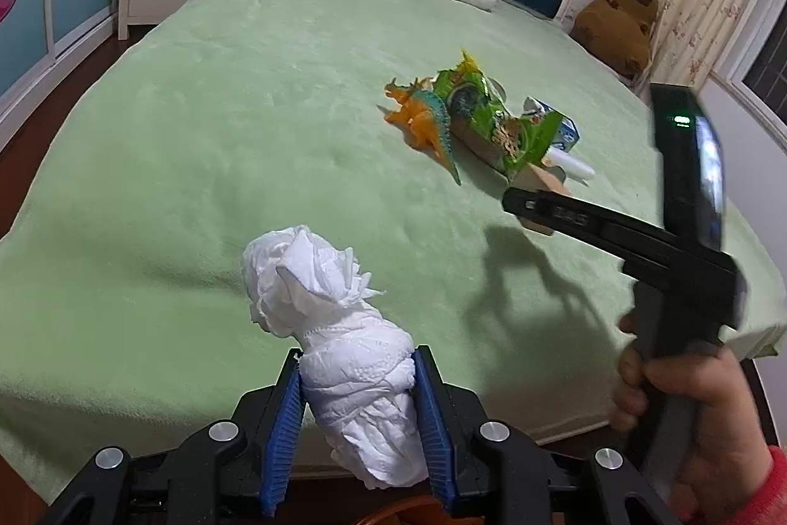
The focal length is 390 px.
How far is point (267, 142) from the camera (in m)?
0.277
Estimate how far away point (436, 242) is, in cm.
26.5
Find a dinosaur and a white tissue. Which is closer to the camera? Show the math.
Dinosaur: at (422, 112), depth ≈ 32.4 cm
White tissue: at (307, 288), depth ≈ 10.3 cm
Depths: 10.3 < 32.4
Closer: white tissue
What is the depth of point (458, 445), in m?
0.075
